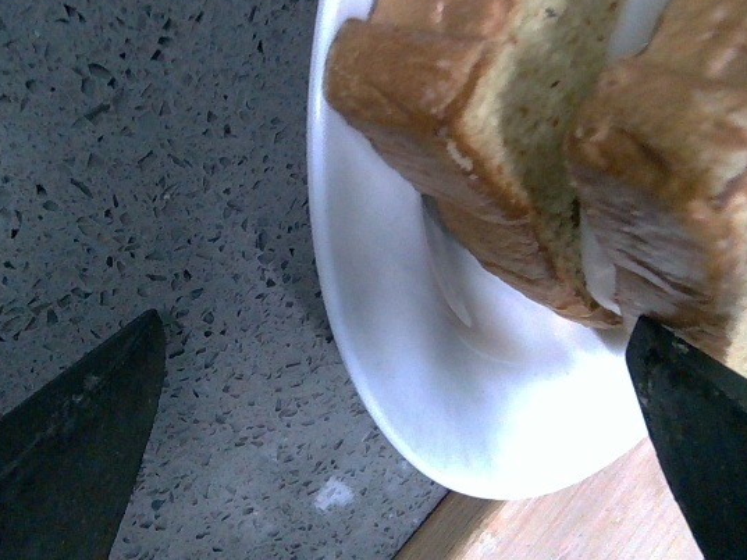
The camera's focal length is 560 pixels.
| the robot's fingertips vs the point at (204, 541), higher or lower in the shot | higher |
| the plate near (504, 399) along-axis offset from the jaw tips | 1.7cm |
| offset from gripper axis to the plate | 2.9cm to the right, then 3.5cm down |
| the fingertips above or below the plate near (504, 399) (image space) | above |
